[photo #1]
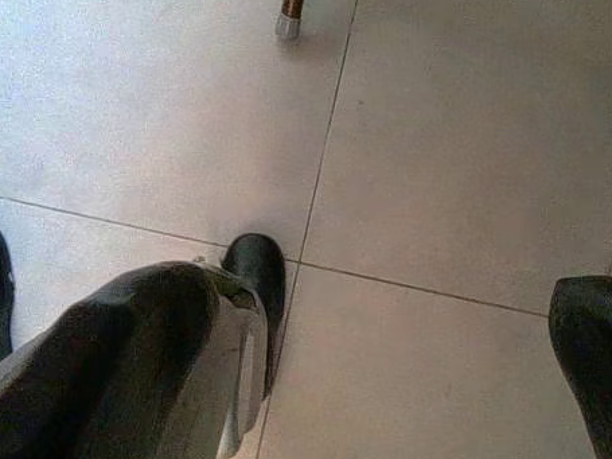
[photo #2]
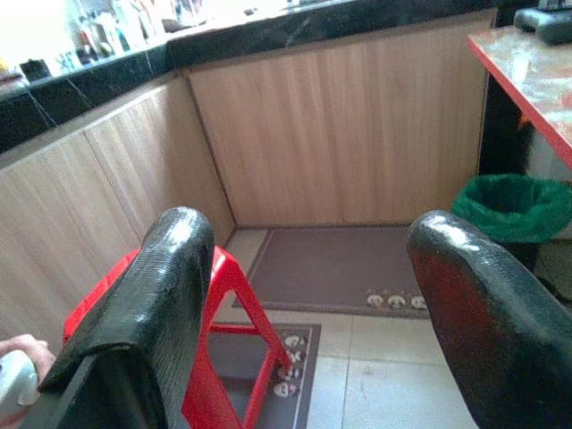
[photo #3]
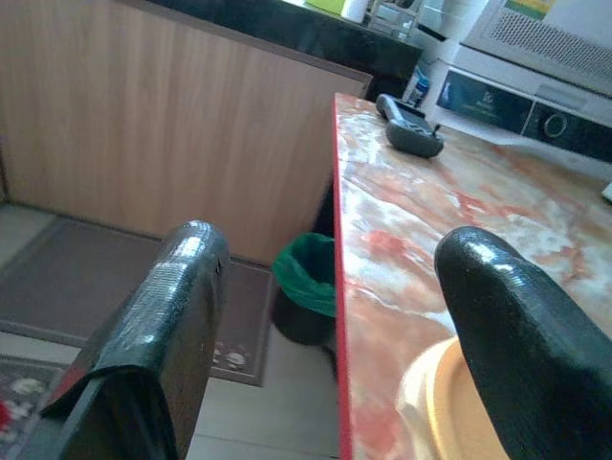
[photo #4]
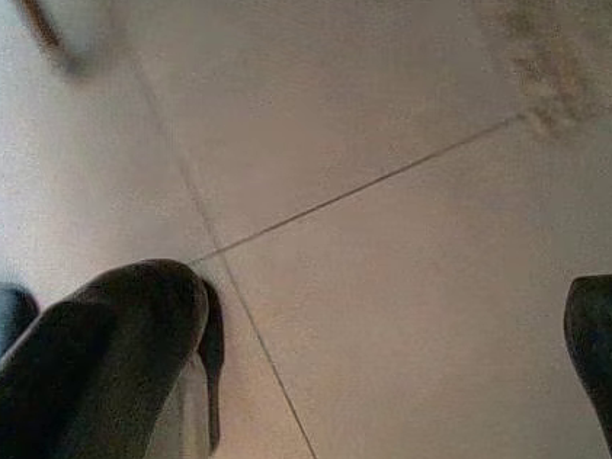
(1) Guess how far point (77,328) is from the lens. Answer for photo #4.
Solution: Estimated at 70 millimeters.
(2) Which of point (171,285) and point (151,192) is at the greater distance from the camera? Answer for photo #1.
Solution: I'd go with point (151,192).
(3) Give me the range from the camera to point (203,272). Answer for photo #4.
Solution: About 629 millimeters.
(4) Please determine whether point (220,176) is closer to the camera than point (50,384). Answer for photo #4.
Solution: Nope.
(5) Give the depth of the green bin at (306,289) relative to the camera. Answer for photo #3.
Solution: 934 millimeters or so.
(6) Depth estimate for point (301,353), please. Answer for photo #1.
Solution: 622 millimeters.
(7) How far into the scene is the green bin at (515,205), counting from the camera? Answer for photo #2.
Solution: Roughly 1034 millimeters.
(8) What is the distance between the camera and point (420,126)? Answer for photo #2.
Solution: The camera is 1161 millimeters from point (420,126).
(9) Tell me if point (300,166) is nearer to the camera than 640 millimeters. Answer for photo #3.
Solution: Nope.
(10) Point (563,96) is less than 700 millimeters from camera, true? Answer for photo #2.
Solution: Yep.
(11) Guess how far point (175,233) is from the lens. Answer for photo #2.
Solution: Roughly 87 millimeters.
